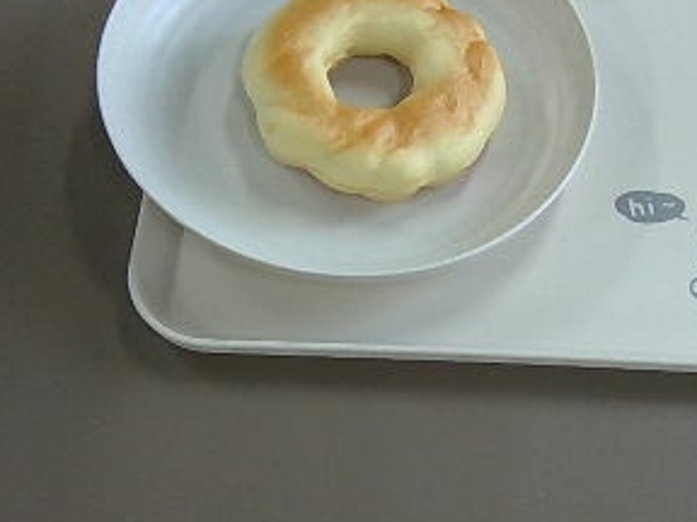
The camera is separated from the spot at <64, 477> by 16.1 in.
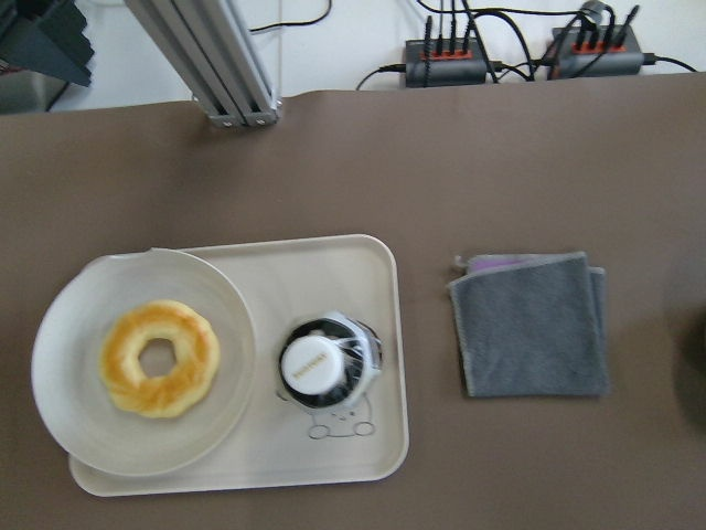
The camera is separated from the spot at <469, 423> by 18.2 in.
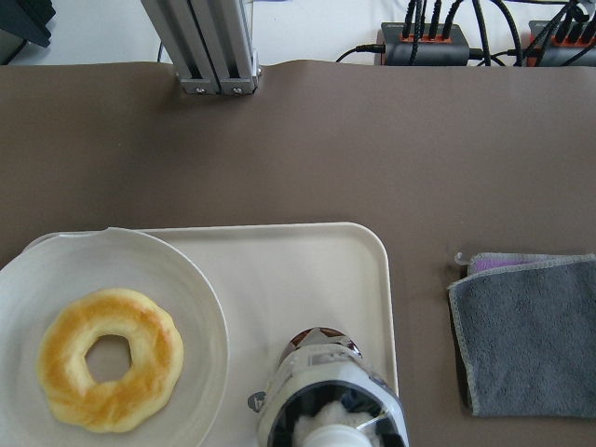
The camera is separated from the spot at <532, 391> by 13.2 in.
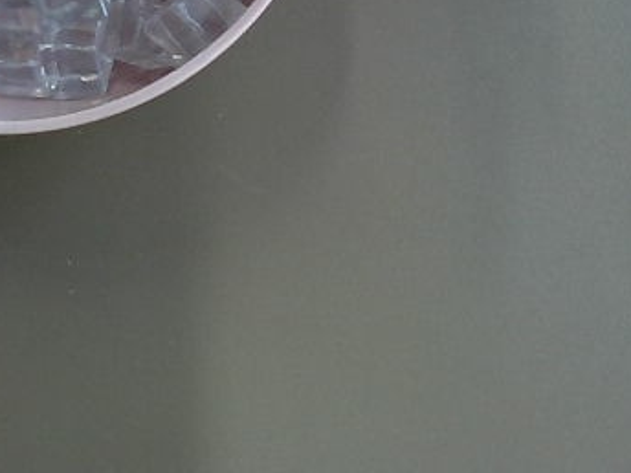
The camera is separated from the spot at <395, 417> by 13.5 in.
